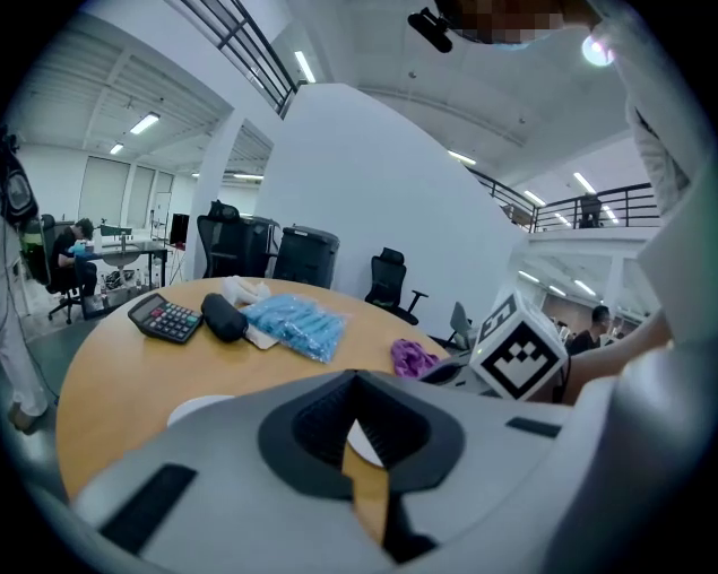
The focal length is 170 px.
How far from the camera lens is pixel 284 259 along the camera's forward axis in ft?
5.291

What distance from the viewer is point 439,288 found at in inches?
87.84

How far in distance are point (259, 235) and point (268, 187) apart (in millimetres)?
1072

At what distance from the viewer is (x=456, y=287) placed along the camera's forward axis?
2219 millimetres

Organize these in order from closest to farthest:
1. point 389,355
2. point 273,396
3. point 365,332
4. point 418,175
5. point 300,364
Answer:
point 273,396 < point 300,364 < point 389,355 < point 365,332 < point 418,175

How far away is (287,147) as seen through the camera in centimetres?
202.1

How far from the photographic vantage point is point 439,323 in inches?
91.22

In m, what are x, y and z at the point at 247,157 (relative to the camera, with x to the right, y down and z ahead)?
(-2.508, -2.921, 2.857)

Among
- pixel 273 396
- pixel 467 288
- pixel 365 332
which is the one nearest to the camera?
pixel 273 396

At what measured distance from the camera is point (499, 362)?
4.37 inches

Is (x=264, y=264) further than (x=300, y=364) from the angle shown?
Yes

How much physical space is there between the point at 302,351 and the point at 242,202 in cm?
481.3

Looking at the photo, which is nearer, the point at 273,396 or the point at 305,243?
the point at 273,396

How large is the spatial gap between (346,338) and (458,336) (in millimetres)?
1504

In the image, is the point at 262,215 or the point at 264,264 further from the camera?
the point at 262,215

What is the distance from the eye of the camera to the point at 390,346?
0.502m

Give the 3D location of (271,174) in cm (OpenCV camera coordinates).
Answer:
(-130.2, -169.4, 211.7)

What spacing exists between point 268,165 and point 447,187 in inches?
103.77

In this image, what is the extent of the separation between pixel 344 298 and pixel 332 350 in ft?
1.462

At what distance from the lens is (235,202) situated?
3542mm

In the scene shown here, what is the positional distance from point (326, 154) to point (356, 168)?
0.506 m

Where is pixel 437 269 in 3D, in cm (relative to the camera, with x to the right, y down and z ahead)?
(105.7, -23.8, 218.8)

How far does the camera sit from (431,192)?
2.014 meters
